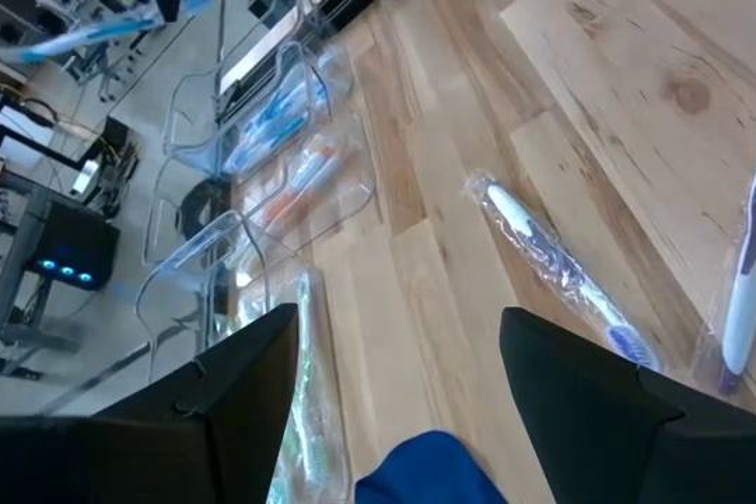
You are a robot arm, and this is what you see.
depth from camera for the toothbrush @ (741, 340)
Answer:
Around 22.9cm.
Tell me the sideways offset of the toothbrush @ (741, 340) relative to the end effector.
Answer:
Right 18.3cm.
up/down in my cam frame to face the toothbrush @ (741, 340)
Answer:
Down.
